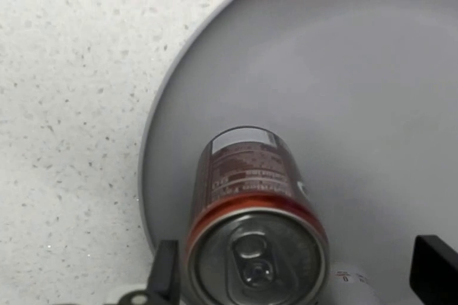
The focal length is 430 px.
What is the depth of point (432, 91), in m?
0.238
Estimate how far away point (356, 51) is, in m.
0.229
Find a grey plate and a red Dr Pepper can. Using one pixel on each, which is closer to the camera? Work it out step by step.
Grey plate: at (420, 93), depth ≈ 23.9 cm
Red Dr Pepper can: at (256, 262), depth ≈ 16.4 cm
Depths: 16.4 < 23.9
Answer: red Dr Pepper can
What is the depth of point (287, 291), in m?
0.171
